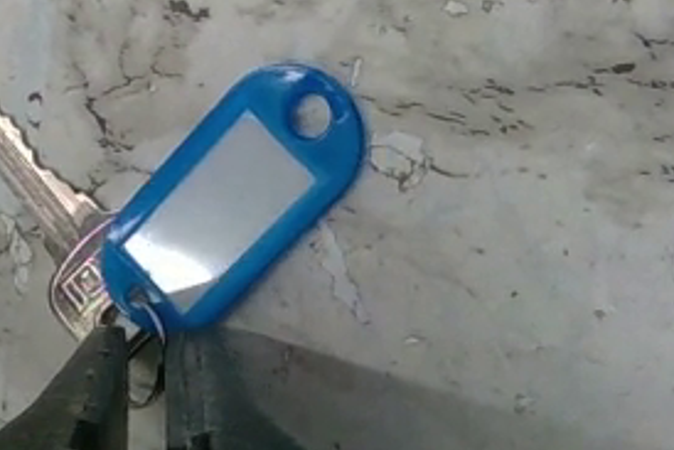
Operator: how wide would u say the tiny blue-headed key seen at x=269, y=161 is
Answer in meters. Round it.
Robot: The true width of the tiny blue-headed key seen at x=269, y=161 is 0.02 meters.
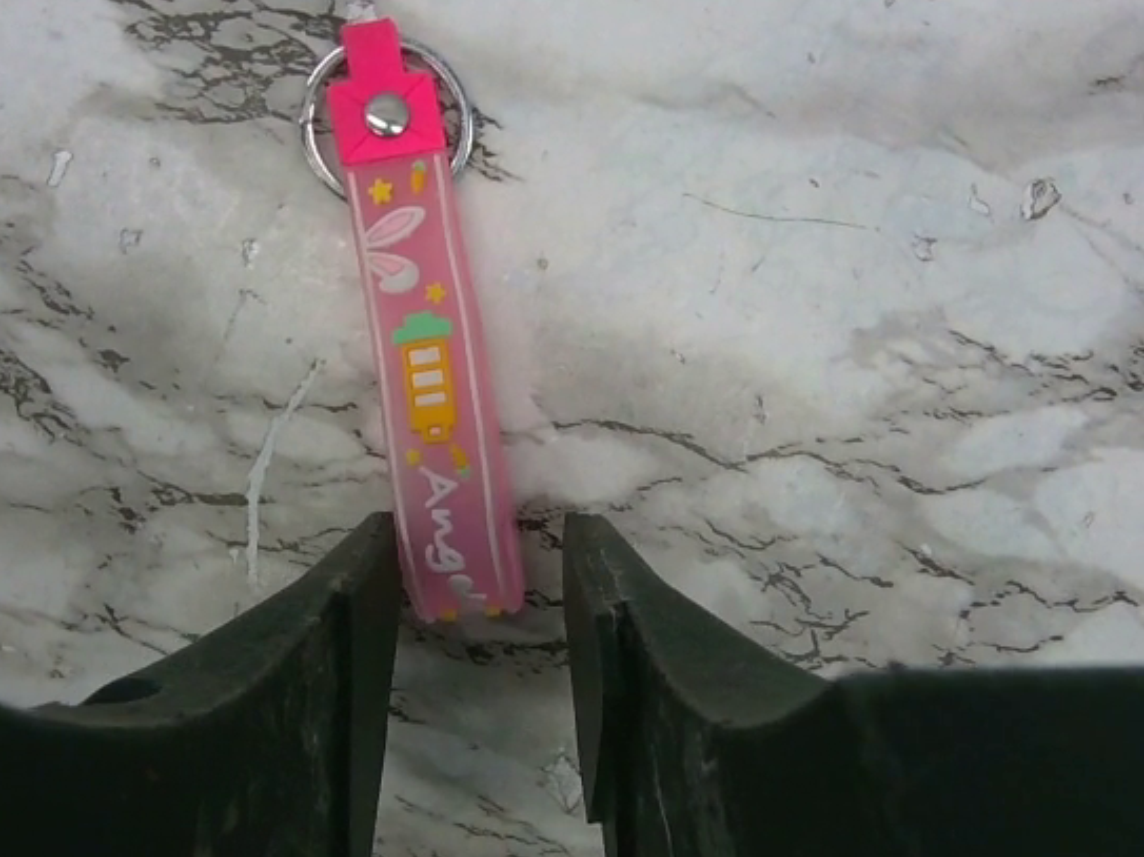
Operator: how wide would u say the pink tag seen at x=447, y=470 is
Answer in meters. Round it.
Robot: The true width of the pink tag seen at x=447, y=470 is 0.02 meters.
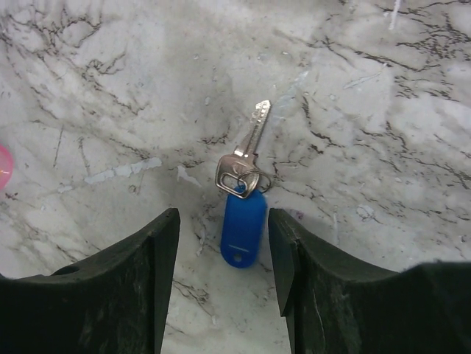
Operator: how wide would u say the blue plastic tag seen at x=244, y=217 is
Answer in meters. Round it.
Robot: The true width of the blue plastic tag seen at x=244, y=217 is 0.02 meters.
